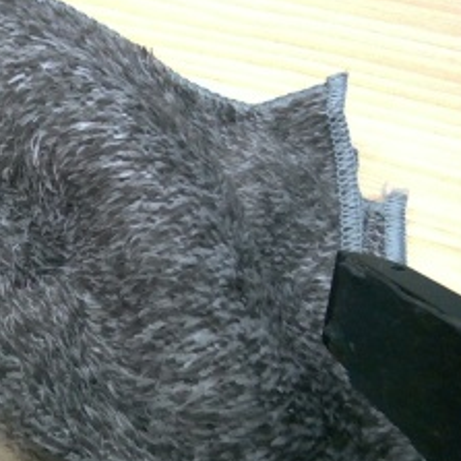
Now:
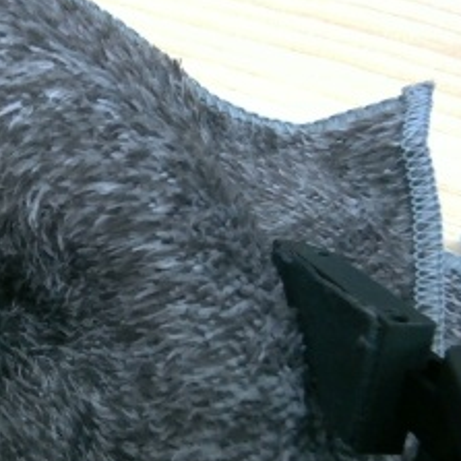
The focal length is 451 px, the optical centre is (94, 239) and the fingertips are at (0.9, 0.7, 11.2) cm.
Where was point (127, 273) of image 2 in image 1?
[101, 186]
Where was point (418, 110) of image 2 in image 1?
[337, 90]
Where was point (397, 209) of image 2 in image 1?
[325, 162]
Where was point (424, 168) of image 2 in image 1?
[342, 130]
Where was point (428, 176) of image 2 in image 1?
[345, 136]
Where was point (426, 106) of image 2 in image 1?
[342, 87]
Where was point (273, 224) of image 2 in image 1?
[235, 170]
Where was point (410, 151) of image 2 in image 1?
[332, 118]
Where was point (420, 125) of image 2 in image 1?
[339, 99]
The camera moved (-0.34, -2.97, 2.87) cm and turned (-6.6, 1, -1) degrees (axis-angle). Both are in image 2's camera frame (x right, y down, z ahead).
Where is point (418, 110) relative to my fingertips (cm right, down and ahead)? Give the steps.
Same point in image 1: (337, 90)
Lens distortion: small
Corrected for the turn = (337, 90) rotated by (6.6, -1, 1) degrees = (341, 36)
Shift in x = 341 - 418 = -77 px
Pixels from centre = 341 - 94 = 247 px
Depth = (focal length × move right - pixels from centre × move ahead) / shift = (451 × (-0.34) - 247 × 2.87) / (-77) = (-153.34 - 708.89) / (-77) = -862.23 / (-77) = 11.2 cm
Right of the camera = (x - centre x) × depth / focal length = (418 - 94) × 11.2 / 451 = 8.0 cm
Down from the camera = (y - centre y) × depth / focal length = (110 - 239) × 11.2 / 451 = -3.2 cm
Offset = (right, down, depth) - fingertips = (8.0, -3.2, 11.2) - (0.9, 0.7, 11.2) = (7.1, -3.9, 0.0) cm
Between the fingers? no
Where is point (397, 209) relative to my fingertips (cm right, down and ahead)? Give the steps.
Same point in image 1: (325, 162)
Lens distortion: small
Corrected for the turn = (325, 162) rotated by (6.6, -1, 1) degrees = (323, 112)
Shift in y = 112 - 209 = -97 px
Pixels from centre = 112 - 239 = -127 px
Depth = (focal length × move down - pixels from centre × move ahead) / shift = (451 × (-2.97) - (-127) × 2.87) / (-97) = (-1339.47 - (-364.49)) / (-97) = -974.98 / (-97) = 10.1 cm
Right of the camera = (x - centre x) × depth / focal length = (397 - 94) × 10.1 / 451 = 6.8 cm
Down from the camera = (y - centre y) × depth / focal length = (209 - 239) × 10.1 / 451 = -0.7 cm
Offset = (right, down, depth) - fingertips = (6.8, -0.7, 10.1) - (0.9, 0.7, 11.2) = (5.9, -1.4, -1.1) cm
Between the fingers? no
